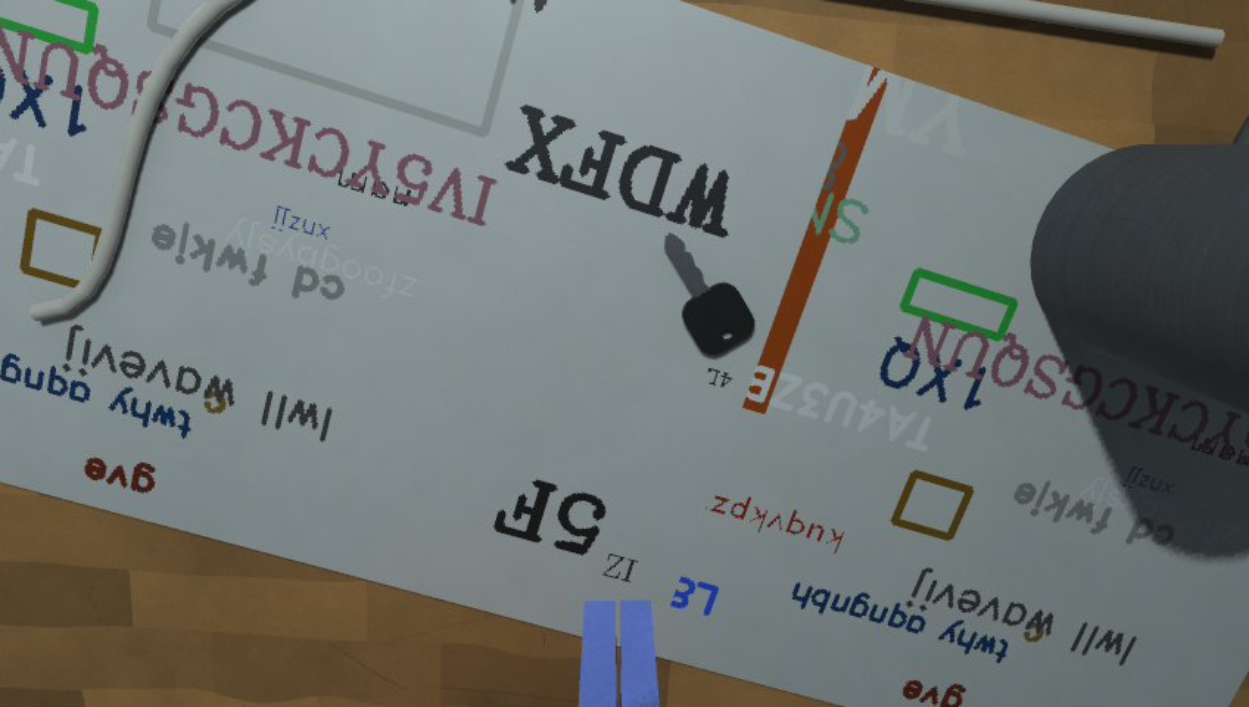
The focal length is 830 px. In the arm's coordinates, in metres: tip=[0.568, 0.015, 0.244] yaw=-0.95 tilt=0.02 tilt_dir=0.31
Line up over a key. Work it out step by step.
Key: pixel (710, 305)
Where the gripper would land: (611, 378)
Error right in the image ≈ 0.034 m
Error up in the image ≈ 0.026 m
Image right, in the arm's axes = (cos(yaw), sin(yaw)) = (cos(-0.95), sin(-0.95)) = (0.582, -0.813)
Image up, in the arm's axes = (-sin(yaw), cos(yaw)) = (0.813, 0.582)
Move = error right × image right + error up × image up = 0.034 × (0.582, -0.813) + 0.026 × (0.813, 0.582) = (0.041, -0.013) m
Target = tip + move = (0.568, 0.015) + (0.041, -0.013) = (0.609, 0.002) m
Length of the move = √(0.041² + (-0.013)²) = 0.043 m
Lined up before the move (within 0.02 m)? 0.043 ≥ 0.02, so no
